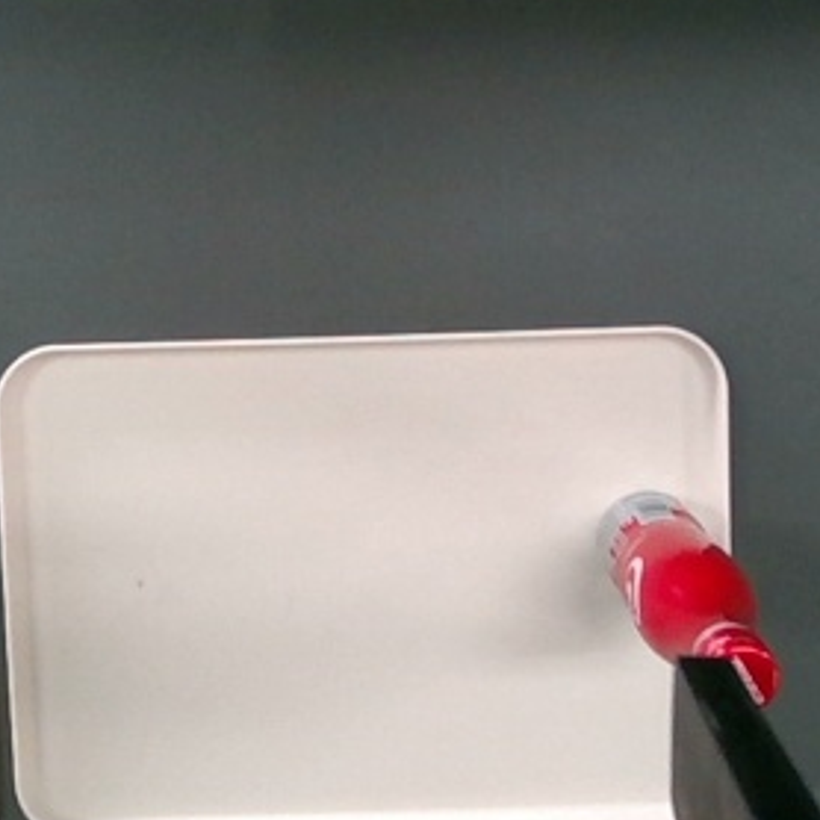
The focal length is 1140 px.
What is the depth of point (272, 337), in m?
0.596
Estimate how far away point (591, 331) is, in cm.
59.3
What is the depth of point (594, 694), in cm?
60.4
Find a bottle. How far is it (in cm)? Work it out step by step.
Location: (682, 582)
Endpoints: (646, 641), (737, 565)
Size in pixels = sqrt((737 - 646)^2 + (641 - 565)^2) = 119 px
Physical size ≈ 5.0 cm
Depth = focal length * physical size / size in pixels = 1140 * 5.0 / 119 = 47.9 cm
